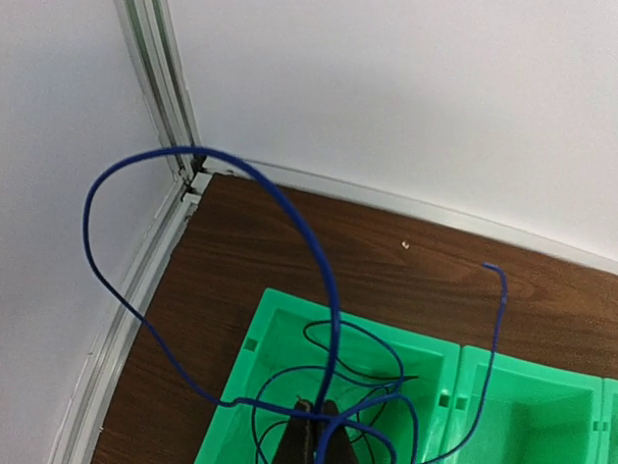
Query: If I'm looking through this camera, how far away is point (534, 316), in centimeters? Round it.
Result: 27 cm
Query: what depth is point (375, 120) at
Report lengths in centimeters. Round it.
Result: 29 cm
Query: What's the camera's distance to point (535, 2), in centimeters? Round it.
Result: 16 cm
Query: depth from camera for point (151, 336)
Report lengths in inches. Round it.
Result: 10 in
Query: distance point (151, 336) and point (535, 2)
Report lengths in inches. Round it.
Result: 15 in
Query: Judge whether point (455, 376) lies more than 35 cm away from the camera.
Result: no
